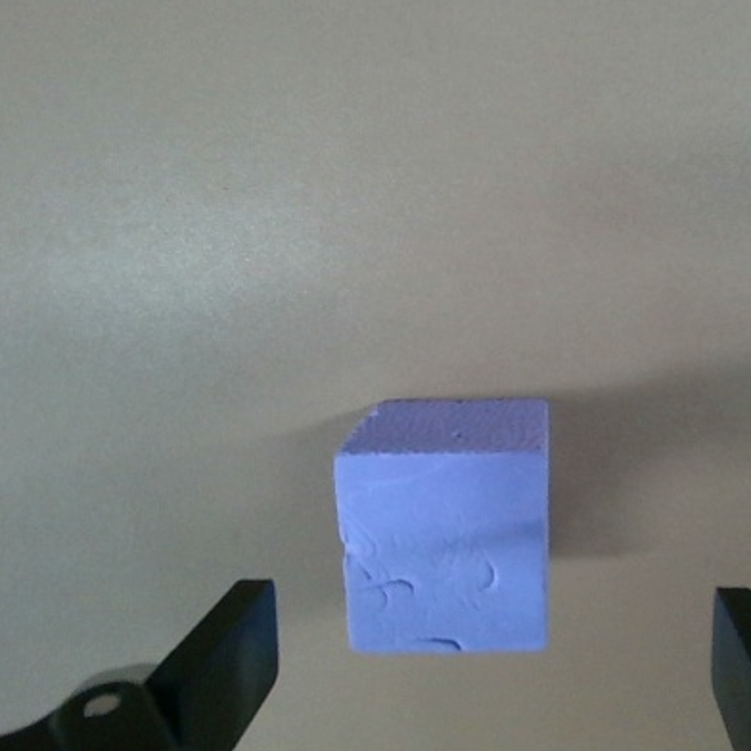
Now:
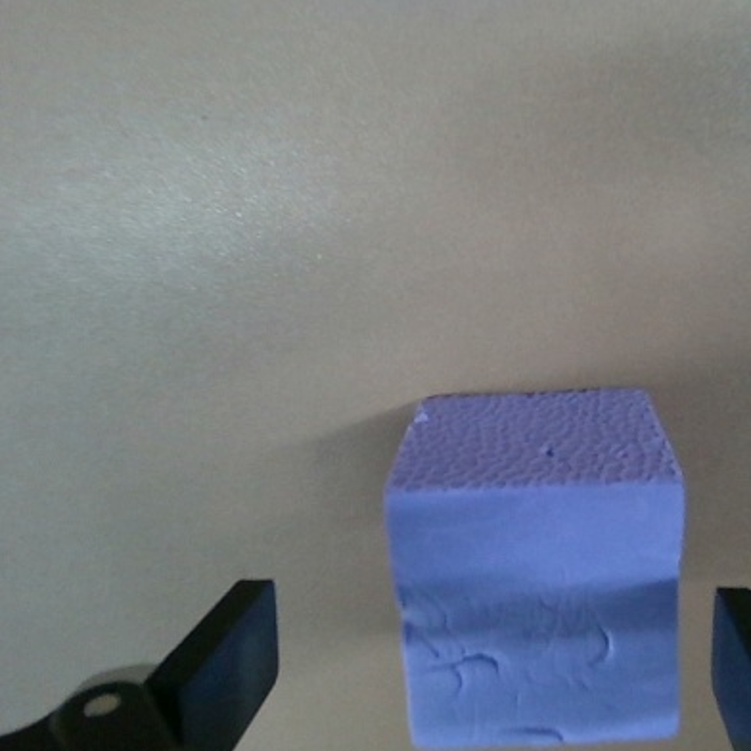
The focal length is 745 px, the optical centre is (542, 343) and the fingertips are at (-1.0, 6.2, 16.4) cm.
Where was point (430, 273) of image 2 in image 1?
[387, 307]
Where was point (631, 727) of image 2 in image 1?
[510, 640]
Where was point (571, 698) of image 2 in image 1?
[467, 616]
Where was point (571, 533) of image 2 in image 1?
[467, 489]
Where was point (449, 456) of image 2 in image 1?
[386, 435]
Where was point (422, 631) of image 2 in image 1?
[359, 559]
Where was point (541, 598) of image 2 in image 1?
[444, 538]
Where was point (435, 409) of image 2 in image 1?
[386, 408]
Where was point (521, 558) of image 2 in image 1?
[431, 507]
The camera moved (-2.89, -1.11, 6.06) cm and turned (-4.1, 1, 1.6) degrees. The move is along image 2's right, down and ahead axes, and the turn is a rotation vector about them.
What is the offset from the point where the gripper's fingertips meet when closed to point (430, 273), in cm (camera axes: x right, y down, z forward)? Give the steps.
In image 1: (387, 307)
Lens distortion: small
With the camera's turn undone = (387, 307) rotated by (4.1, -1, -1.6) degrees = (371, 258)
Disparity in x = 371 - 430 = -59 px
Pixels from centre = 371 - 542 = -171 px
Depth = (focal length * move right - pixels from centre * move ahead) / disparity = (745 * (-2.89) - (-171) * 6.06) / (-59) = (-2153.05 - (-1036.26)) / (-59) = -1116.79 / (-59) = 18.9 cm
Right of the camera = (x - centre x) * depth / focal length = (430 - 542) * 18.9 / 745 = -2.8 cm
Down from the camera = (y - centre y) * depth / focal length = (273 - 343) * 18.9 / 745 = -1.8 cm
Offset = (right, down, depth) - fingertips = (-2.8, -1.8, 18.9) - (-1.0, 6.2, 16.4) = (-1.8, -8.0, 2.5) cm
Would closing now pinch that exact spot? no
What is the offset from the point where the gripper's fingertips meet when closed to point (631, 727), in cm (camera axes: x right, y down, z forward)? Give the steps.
In image 1: (510, 640)
Lens distortion: small
With the camera's turn undone = (510, 640) rotated by (4.1, -1, -1.6) degrees = (505, 581)
Disparity in y = 581 - 727 = -146 px
Pixels from centre = 581 - 343 = 238 px
Depth = (focal length * move down - pixels from centre * move ahead) / disparity = (745 * (-1.11) - 238 * 6.06) / (-146) = (-826.95 - 1442.28) / (-146) = -2269.23 / (-146) = 15.5 cm
Right of the camera = (x - centre x) * depth / focal length = (631 - 542) * 15.5 / 745 = 1.9 cm
Down from the camera = (y - centre y) * depth / focal length = (727 - 343) * 15.5 / 745 = 8.0 cm
Offset = (right, down, depth) - fingertips = (1.9, 8.0, 15.5) - (-1.0, 6.2, 16.4) = (2.9, 1.8, -0.9) cm
Would closing now pinch that exact spot? maybe
